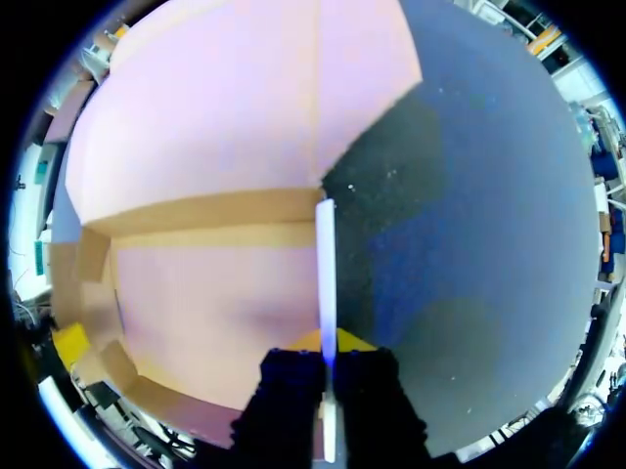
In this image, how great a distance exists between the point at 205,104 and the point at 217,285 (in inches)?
5.08

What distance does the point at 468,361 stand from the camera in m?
0.105

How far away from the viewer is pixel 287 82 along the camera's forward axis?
0.097 meters

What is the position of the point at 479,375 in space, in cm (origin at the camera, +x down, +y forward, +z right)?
(10.0, 10.6, 12.2)

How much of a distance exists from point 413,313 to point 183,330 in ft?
0.485

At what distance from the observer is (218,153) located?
101mm

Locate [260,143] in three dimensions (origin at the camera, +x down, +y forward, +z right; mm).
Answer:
(-61, 99, -37)

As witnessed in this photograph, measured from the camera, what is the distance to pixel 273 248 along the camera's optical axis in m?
0.103

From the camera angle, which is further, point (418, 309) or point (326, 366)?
point (418, 309)

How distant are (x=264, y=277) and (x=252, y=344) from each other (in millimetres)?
42

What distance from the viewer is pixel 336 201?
10.3 cm

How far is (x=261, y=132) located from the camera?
0.325 feet

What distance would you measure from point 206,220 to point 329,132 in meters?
0.085

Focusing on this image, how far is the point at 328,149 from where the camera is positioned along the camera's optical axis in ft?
0.332

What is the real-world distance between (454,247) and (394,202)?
4.4 cm

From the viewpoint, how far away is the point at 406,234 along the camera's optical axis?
102mm

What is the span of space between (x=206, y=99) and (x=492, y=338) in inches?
10.82

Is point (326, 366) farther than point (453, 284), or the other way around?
point (453, 284)

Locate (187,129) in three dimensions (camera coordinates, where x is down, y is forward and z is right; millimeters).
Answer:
(-86, 100, -99)

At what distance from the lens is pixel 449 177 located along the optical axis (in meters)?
0.100
